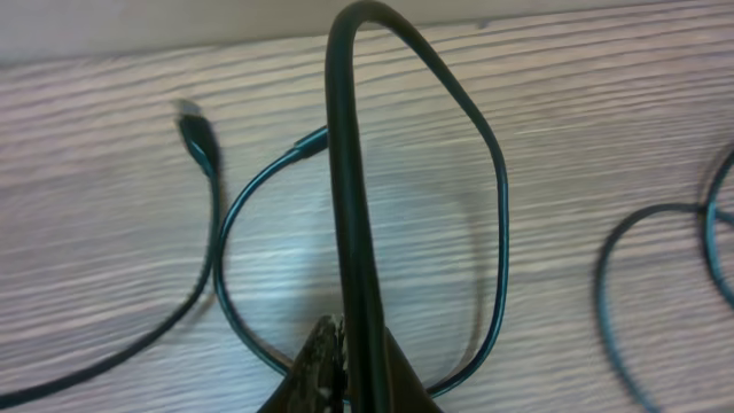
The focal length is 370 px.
Please report the distance between the lens and the spot at pixel <501, 217>. I need it in millimeters. Around 217 millimetres.
Work out whether the spot at pixel <638, 64> or the spot at pixel <439, 256> is the more distant one. I'd go with the spot at pixel <638, 64>.
what is distance between the spot at pixel <381, 203> and the spot at pixel <452, 25>
I need it in millimeters. Around 131 millimetres.
